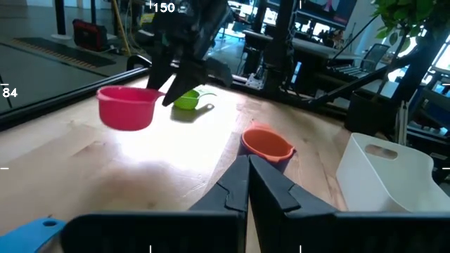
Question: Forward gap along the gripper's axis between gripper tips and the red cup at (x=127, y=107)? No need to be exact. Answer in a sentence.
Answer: Projected onto the approach axis, the distance from the fingertips to the red cup at (x=127, y=107) comes to 19 cm.

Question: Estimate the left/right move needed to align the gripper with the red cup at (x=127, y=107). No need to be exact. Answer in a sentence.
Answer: The left/right displacement of the red cup at (x=127, y=107) relative to the tool tip is 14 cm left.

